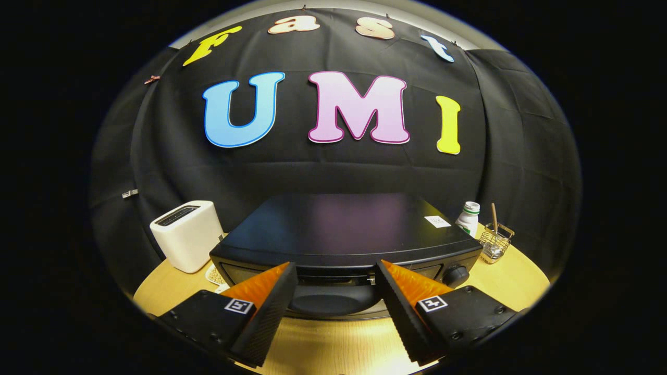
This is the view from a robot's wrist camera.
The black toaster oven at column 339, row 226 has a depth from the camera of 8.1 in.
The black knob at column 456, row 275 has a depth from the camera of 5.6 in.
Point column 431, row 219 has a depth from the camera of 8.6 in.
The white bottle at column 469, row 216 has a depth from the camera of 11.2 in.
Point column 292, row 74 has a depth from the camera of 16.8 in.
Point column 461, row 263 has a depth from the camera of 5.8 in.
